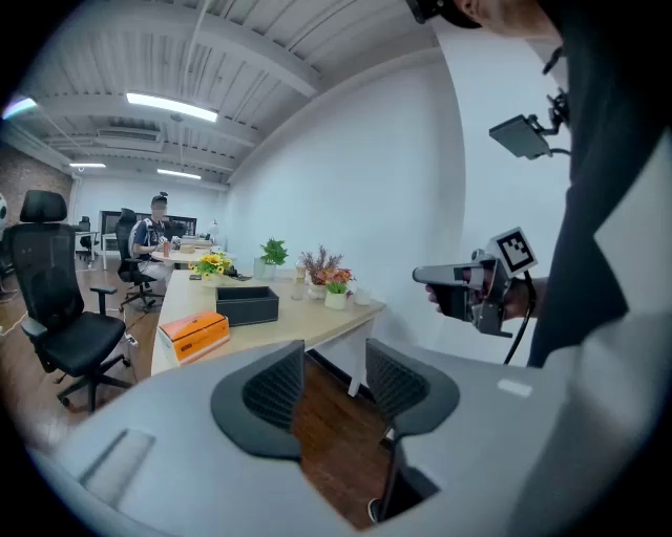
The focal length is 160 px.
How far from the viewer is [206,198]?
4160 millimetres

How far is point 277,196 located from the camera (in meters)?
1.91

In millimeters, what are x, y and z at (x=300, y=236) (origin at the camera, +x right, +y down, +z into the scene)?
(-346, -291, 1549)

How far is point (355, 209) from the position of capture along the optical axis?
1.11 m

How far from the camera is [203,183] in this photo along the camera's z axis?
377.8 cm

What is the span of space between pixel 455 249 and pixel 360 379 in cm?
104.0

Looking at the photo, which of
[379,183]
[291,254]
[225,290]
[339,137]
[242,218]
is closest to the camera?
[225,290]

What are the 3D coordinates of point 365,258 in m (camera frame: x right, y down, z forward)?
(0.205, -0.047, 1.050)

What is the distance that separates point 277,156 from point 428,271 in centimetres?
258.8

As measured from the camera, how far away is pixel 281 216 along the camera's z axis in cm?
182.0

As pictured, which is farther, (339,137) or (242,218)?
(242,218)

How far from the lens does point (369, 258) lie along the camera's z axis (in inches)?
40.66

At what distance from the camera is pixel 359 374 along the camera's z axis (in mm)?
985

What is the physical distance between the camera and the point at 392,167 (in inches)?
35.44

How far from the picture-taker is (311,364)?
1.31 metres

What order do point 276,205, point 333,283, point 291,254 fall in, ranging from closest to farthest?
point 333,283
point 291,254
point 276,205

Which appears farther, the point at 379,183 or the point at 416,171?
the point at 379,183

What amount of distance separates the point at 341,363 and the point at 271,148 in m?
3.11

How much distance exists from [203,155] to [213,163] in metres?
0.35

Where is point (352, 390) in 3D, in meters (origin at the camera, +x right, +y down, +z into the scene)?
(0.127, 0.945, 1.006)

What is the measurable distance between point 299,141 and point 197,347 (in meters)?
2.20

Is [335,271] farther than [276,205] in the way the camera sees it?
No

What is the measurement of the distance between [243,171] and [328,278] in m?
4.02
